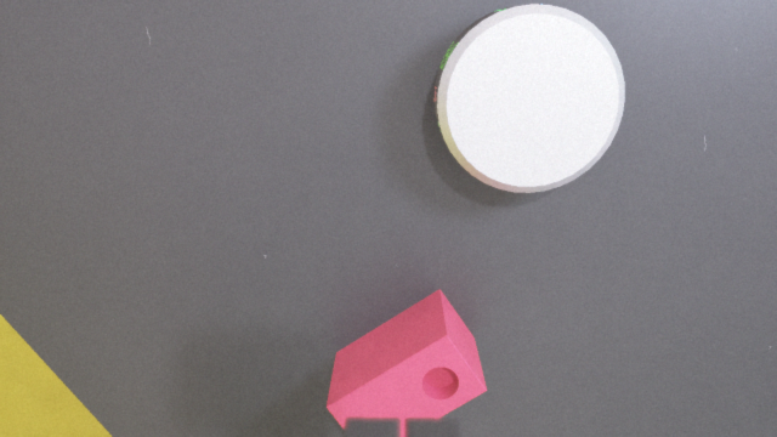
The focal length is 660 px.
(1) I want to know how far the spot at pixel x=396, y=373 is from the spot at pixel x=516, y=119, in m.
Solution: 0.131
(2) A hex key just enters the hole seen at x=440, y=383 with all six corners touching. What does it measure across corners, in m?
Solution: 0.018
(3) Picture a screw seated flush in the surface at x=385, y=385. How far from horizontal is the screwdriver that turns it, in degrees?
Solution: 90
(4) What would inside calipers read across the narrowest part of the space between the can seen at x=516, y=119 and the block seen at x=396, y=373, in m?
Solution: 0.068
